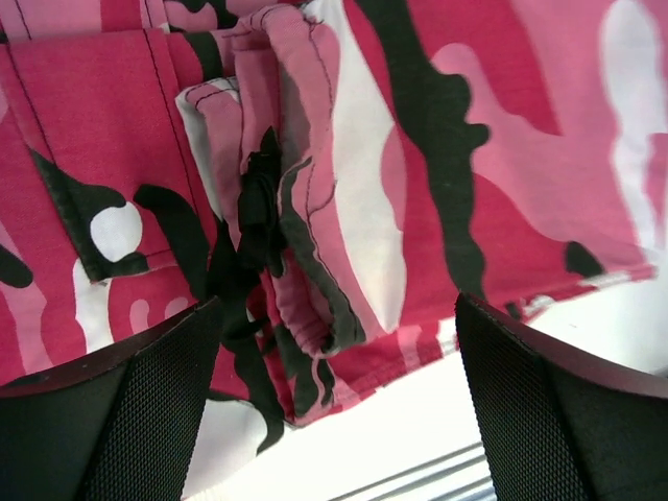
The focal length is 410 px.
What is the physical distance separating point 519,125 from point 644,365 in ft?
1.096

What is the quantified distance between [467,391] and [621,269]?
0.500 ft

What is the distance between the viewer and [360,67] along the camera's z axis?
0.698ft

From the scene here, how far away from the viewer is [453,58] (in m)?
0.225

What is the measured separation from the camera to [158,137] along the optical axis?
0.183 metres

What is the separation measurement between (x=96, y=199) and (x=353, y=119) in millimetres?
132

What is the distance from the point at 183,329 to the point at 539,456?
3.60 inches

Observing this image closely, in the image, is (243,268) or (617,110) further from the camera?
(617,110)

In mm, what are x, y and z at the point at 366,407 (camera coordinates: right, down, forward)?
(20, 117, 305)

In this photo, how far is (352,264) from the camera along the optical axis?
242 mm

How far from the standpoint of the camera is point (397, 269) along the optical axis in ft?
0.822

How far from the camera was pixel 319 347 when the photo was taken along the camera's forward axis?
0.676ft

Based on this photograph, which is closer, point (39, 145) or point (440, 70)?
point (39, 145)

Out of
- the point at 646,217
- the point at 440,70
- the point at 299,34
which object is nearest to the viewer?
the point at 299,34

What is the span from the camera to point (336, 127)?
0.725 feet

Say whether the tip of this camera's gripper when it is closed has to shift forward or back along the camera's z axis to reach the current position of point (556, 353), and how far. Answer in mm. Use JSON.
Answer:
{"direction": "back", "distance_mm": 60}

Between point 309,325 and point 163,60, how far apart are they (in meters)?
0.140

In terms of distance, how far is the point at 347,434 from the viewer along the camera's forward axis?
0.307 meters

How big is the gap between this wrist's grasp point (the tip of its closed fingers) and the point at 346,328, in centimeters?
6.3

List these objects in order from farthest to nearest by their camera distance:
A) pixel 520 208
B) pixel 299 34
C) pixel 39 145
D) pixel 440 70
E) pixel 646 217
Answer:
1. pixel 646 217
2. pixel 520 208
3. pixel 440 70
4. pixel 299 34
5. pixel 39 145

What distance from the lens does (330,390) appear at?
23.1 cm

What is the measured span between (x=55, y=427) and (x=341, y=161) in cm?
18.9

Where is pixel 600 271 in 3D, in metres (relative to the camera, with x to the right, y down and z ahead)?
(0.190, 0.015, 0.295)

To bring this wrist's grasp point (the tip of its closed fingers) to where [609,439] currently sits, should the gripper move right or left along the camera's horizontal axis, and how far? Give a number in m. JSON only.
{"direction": "right", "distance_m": 0.044}

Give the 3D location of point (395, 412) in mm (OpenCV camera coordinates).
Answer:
(43, 125, 317)

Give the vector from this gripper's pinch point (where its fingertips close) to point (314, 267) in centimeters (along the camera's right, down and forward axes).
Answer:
(-1.1, -1.0, 6.1)

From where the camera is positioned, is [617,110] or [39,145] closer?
[39,145]
